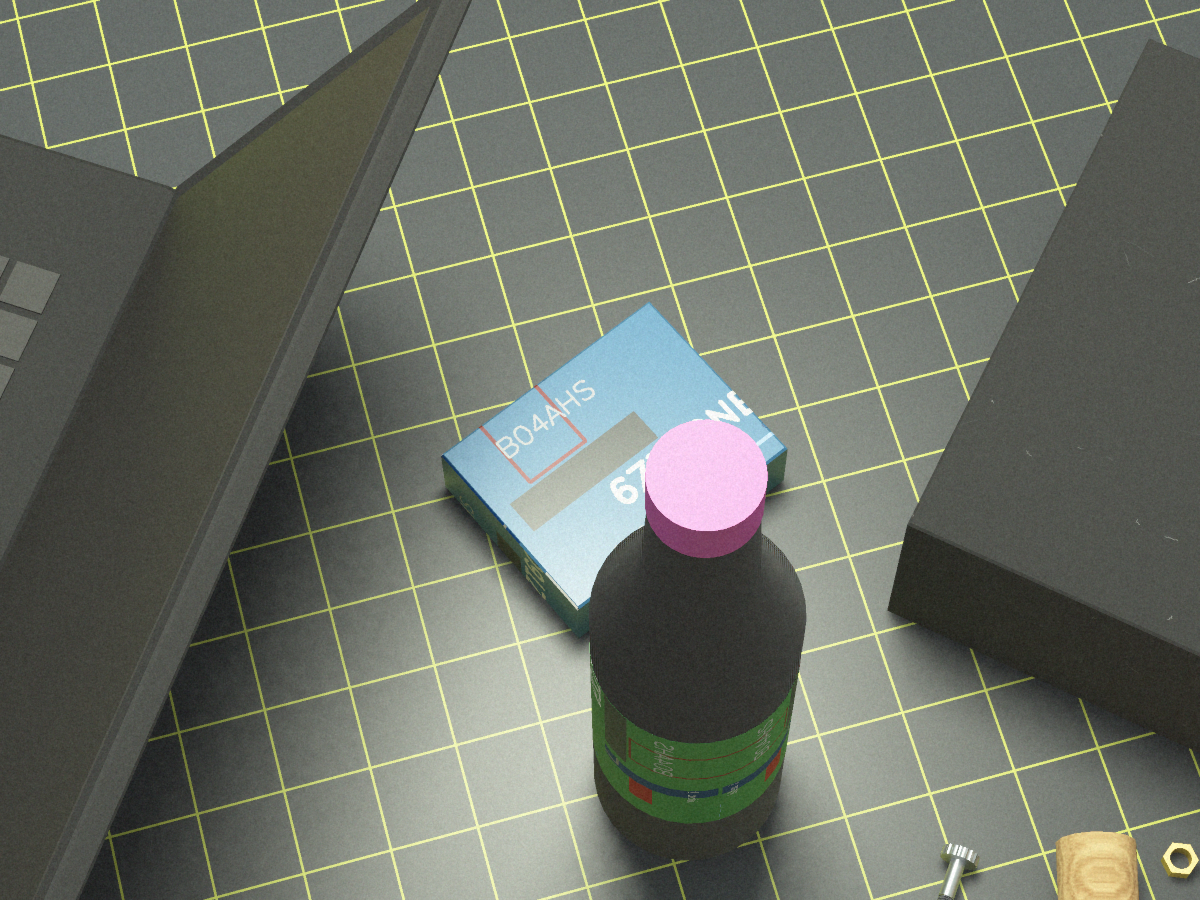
1. quick q: the bottle at (695, 652) farther from cam than the nut at (1187, 853)?
[1] No
[2] Yes
[1] No
2. Not the pixel distance, the real one: how far is the nut at (1187, 853) from the bottle at (695, 652)?
[1] 160.7 cm
[2] 83.5 cm
[3] 43.3 cm
[4] 22.5 cm
[4] 22.5 cm
3. The spot at (746, 835) closer than 49 cm to the lens?
[1] Yes
[2] No
[2] No
